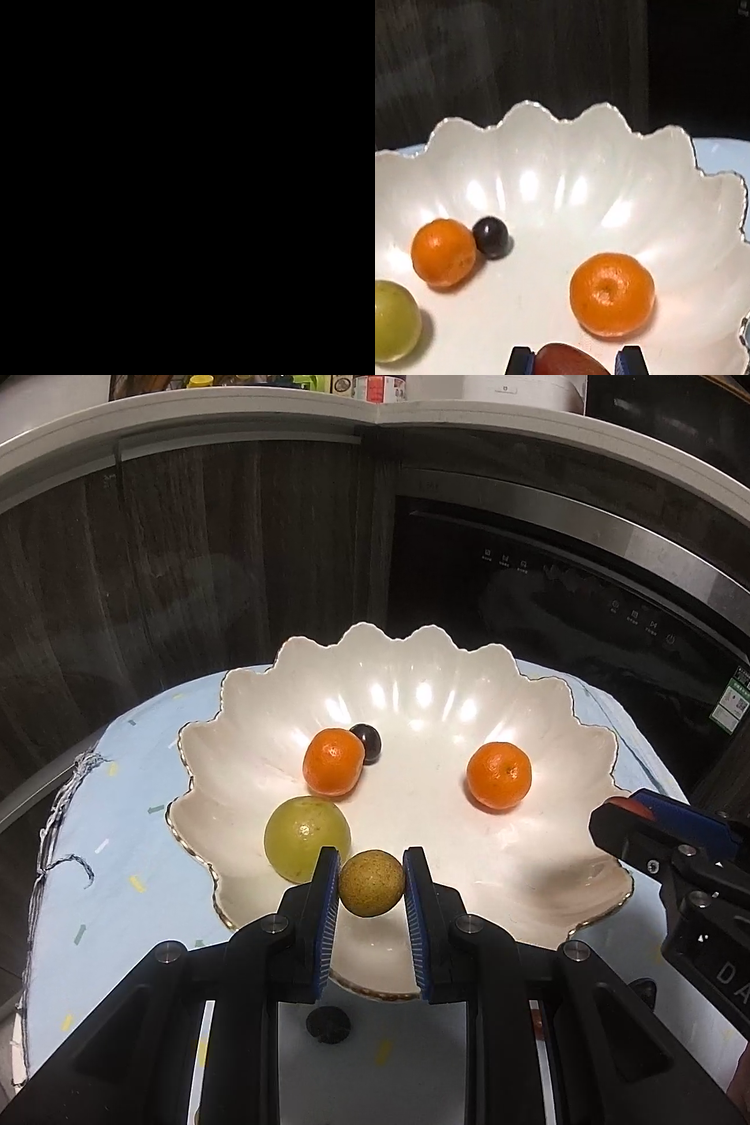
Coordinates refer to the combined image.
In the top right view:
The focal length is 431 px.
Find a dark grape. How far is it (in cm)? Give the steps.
Position in the image: (491, 238)
Edges: (482, 217), (502, 258)
Size in pixels = sqrt((502 - 482)**2 + (258 - 217)**2) = 46 px
Physical size ~ 3.1 cm
Depth = focal length * physical size / size in pixels = 431 * 3.1 / 46 = 29.0 cm
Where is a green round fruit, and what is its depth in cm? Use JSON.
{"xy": [380, 320], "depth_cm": 21.7}
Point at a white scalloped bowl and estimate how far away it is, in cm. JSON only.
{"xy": [708, 209], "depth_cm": 24.6}
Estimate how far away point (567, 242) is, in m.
0.30
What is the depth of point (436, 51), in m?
0.47
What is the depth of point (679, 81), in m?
0.55
